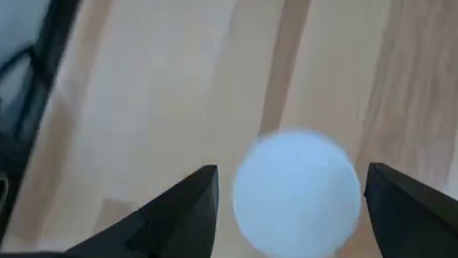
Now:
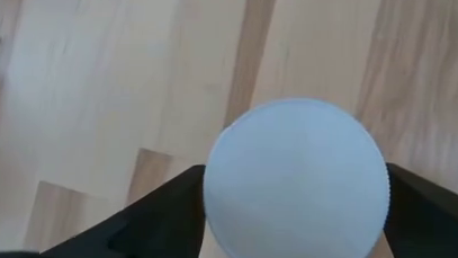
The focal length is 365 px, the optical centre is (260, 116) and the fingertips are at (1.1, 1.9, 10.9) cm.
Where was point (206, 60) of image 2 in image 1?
[239, 104]
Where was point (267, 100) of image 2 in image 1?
[283, 133]
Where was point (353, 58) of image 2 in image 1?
[357, 104]
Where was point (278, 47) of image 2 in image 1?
[297, 96]
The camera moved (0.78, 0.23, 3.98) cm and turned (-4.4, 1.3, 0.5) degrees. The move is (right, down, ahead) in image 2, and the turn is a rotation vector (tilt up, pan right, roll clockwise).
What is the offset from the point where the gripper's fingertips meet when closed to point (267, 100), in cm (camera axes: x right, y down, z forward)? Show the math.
Same point in image 1: (283, 133)
Lens distortion: small
Corrected for the turn = (283, 133) rotated by (4.4, -1.3, -0.5) degrees = (275, 105)
Parallax in x = 275 - 267 = 8 px, too small to triangulate
Depth by eye ~ 14.7 cm
Right of the camera = (x - centre x) * depth / focal length = (267 - 260) * 14.7 / 365 = 0.3 cm
Down from the camera = (y - centre y) * depth / focal length = (100 - 116) * 14.7 / 365 = -0.6 cm
From the fingertips = (right, down, depth) - fingertips = (0.3, -0.6, 14.7) - (1.1, 1.9, 10.9) = (-0.8, -2.5, 3.8) cm
Between the fingers? no
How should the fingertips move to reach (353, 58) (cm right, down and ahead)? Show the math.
Same point in image 1: (357, 104)
Lens distortion: small, but the point shifts too little to triangulate reliably
Depth by eye ~ 14.4 cm
Right of the camera = (x - centre x) * depth / focal length = (353 - 260) * 14.4 / 365 = 3.7 cm
Down from the camera = (y - centre y) * depth / focal length = (58 - 116) * 14.4 / 365 = -2.3 cm
From the fingertips = (right, down, depth) - fingertips = (3.7, -2.3, 14.4) - (1.1, 1.9, 10.9) = (2.6, -4.2, 3.5) cm
Between the fingers? no
